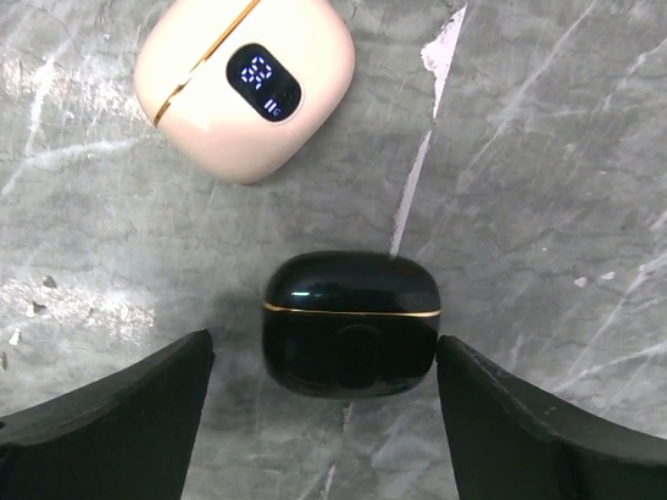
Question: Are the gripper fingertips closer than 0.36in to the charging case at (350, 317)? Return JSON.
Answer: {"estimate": false}

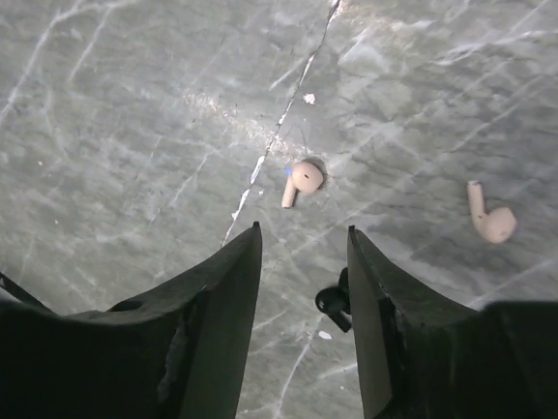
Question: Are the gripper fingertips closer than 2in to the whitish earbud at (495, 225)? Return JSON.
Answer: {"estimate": false}

